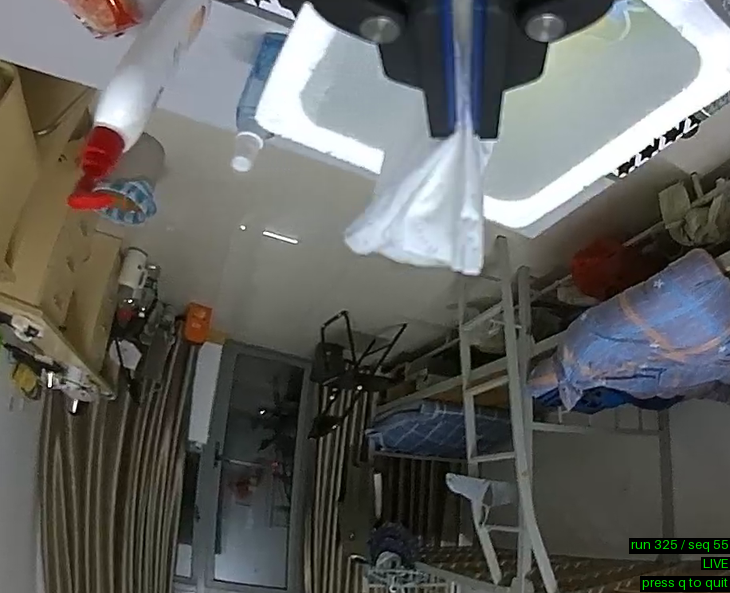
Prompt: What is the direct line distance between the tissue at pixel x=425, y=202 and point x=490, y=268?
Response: 2.18 m

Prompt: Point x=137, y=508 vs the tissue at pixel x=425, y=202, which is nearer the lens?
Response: the tissue at pixel x=425, y=202

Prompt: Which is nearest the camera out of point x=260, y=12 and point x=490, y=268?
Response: point x=260, y=12

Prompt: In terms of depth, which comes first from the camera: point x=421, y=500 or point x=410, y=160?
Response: point x=410, y=160

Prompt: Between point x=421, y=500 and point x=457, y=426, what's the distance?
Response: 1.02 m

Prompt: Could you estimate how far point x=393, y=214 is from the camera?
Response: 0.13 m

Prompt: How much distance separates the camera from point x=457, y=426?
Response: 3.18 m

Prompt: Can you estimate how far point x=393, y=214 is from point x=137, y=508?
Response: 3.75 m

